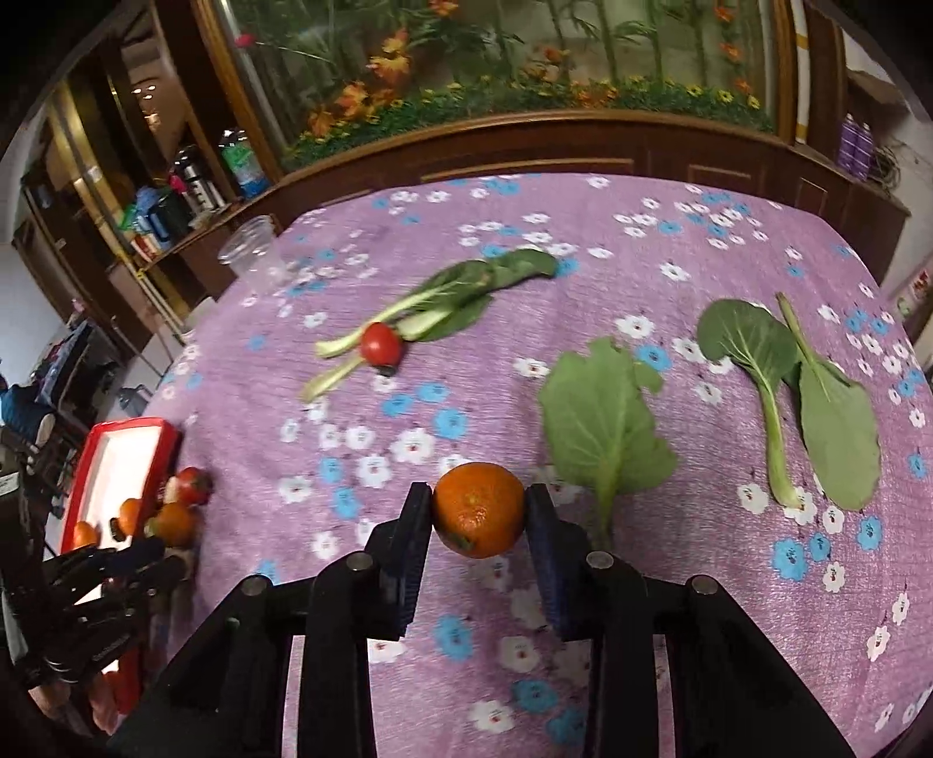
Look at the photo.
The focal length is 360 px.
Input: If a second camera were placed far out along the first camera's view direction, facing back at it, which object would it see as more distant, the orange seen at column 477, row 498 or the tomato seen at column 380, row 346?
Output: the orange
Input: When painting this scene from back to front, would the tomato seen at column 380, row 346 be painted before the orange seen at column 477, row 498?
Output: yes
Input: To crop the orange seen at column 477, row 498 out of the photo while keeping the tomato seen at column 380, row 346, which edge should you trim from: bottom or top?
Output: bottom
